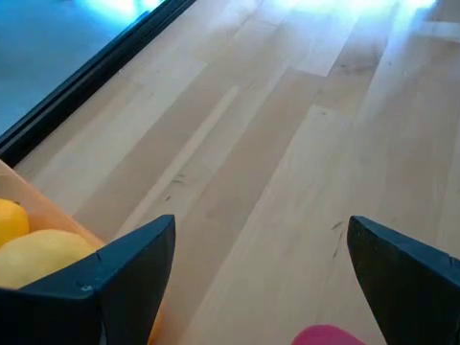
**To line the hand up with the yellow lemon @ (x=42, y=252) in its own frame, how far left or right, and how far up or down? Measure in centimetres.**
left 13.6cm, down 6.0cm

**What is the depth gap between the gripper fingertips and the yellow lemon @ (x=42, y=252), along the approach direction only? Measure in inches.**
2.9in

